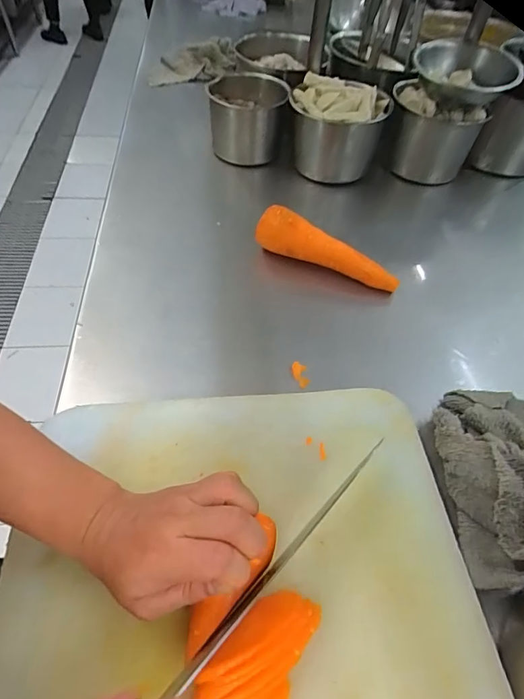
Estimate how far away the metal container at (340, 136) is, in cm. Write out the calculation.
Edges: (338, 77), (338, 185)
Actual size: about 17.3 cm
Apparent size = 185 - 77 = 108 px
Focal length: about 430 px
Distance from the camera = focal length * actual size / apparent size = 430 * 17.3 / 108 = 68.9 cm
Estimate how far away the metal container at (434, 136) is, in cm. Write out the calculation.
Edges: (417, 78), (417, 184)
Actual size: about 17.6 cm
Apparent size = 184 - 78 = 106 px
Distance from the camera = focal length * actual size / apparent size = 430 * 17.6 / 106 = 71.4 cm
